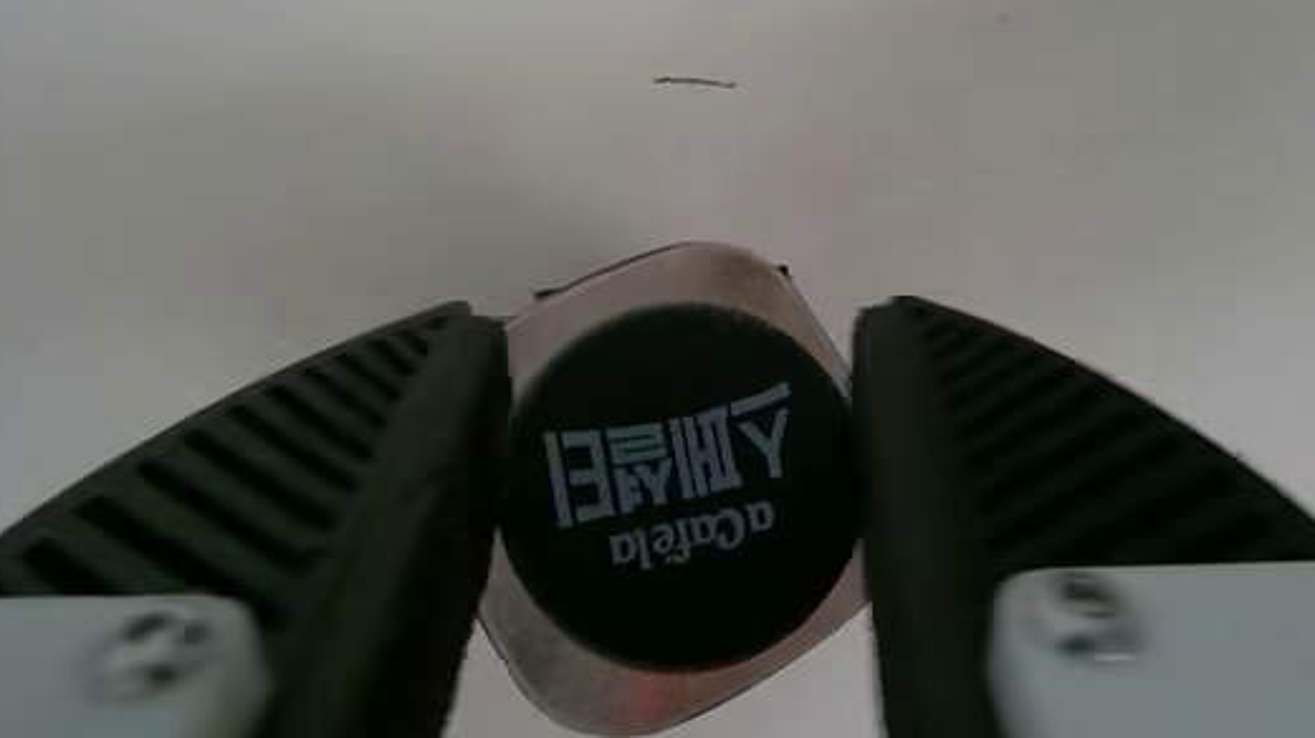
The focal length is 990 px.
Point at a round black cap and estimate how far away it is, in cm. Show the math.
Pixel: (681, 483)
Edge pixels: (680, 307), (680, 668)
Size in pixels = 668 - 307 = 361 px
True size: about 3.9 cm
Distance from the camera = focal length * true size / size in pixels = 990 * 3.9 / 361 = 10.7 cm
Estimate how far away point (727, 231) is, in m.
0.271
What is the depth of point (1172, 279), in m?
0.284
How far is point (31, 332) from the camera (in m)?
0.243
